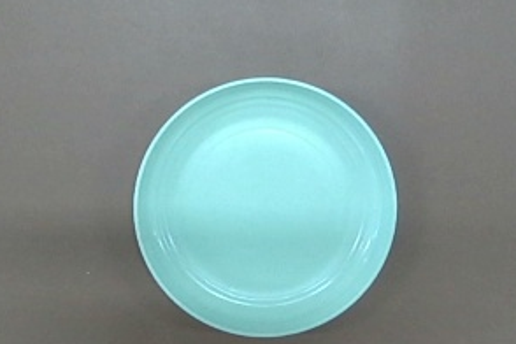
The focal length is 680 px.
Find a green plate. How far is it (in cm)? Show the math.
Pixel: (267, 195)
Edges: (134, 207), (395, 207)
Apparent size = 395 - 134 = 261 px
Real size ≈ 19.7 cm
Depth = focal length * real size / apparent size = 680 * 19.7 / 261 = 51.3 cm
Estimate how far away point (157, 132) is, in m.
0.53
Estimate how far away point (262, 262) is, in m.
0.54
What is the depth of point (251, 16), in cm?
52.0
